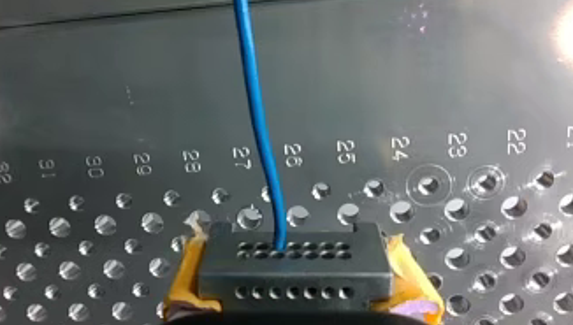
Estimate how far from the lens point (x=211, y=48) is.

about 19.4 cm

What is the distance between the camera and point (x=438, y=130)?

about 19.2 cm

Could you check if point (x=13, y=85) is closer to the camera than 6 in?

no

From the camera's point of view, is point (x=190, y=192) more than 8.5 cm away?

yes

